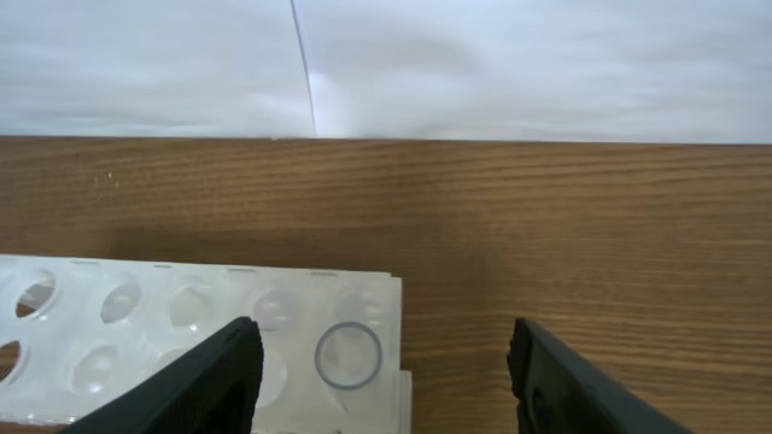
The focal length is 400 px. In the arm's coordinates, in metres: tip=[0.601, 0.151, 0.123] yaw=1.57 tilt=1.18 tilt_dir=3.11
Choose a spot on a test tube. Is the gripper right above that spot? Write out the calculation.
Test tube: pixel (348, 355)
Spot straight below the gripper: (387, 375)
Error right in the picture ≈ -0.014 m
Error up in the picture ≈ 0.006 m
Picture right, in the arm's axes = (cos(yaw), sin(yaw)) = (cos(1.57), sin(1.57)) = (0.001, 1.000)
Picture up, in the arm's axes = (-sin(yaw), cos(yaw)) = (-1.000, 0.001)
Move = error right * picture right + error up * picture up = -0.014 * (0.001, 1.000) + 0.006 * (-1.000, 0.001) = (-0.006, -0.014) m
Goal = tip + move = (0.601, 0.151) + (-0.006, -0.014) = (0.595, 0.137) m
Distance to move = sqrt((-0.006)^2 + (-0.014)^2) = 0.015 m
Lined up (within 0.02 m)? 0.015 < 0.02, so yes
